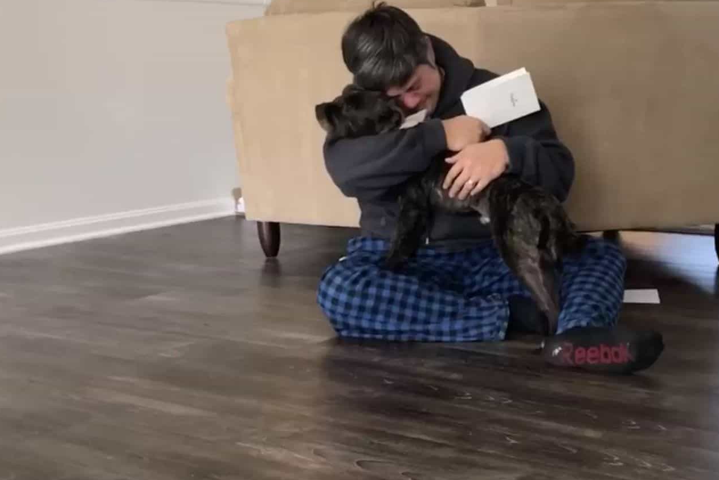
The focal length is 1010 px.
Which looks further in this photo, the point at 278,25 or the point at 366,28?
the point at 278,25

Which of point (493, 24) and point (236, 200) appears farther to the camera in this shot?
point (236, 200)

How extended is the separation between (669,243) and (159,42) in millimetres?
1997

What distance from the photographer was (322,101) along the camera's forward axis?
9.06 feet

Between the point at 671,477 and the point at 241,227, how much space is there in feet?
8.51

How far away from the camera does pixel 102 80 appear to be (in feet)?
11.9

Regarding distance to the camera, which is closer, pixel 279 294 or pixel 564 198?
pixel 564 198

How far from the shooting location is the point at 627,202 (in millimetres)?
2575

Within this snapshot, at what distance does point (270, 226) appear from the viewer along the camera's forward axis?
3015 mm

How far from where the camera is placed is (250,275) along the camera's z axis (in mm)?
2773

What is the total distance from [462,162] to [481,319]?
0.32 m

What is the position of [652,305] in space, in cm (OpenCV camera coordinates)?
(66, 15, 227)

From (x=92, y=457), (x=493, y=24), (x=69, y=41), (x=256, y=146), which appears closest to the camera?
(x=92, y=457)

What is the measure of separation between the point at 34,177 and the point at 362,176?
72.1 inches

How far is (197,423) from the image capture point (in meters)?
1.59

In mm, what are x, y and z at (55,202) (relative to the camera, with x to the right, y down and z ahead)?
(-1048, -131, 3529)

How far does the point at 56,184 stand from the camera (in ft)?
11.6

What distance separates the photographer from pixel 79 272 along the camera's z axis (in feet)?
9.63

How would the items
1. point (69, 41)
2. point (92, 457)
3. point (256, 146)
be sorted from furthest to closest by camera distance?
1. point (69, 41)
2. point (256, 146)
3. point (92, 457)

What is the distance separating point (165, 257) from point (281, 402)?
152 cm

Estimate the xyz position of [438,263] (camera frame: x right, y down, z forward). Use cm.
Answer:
(17, 5, 214)

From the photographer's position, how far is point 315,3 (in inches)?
111

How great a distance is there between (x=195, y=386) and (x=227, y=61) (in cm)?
253
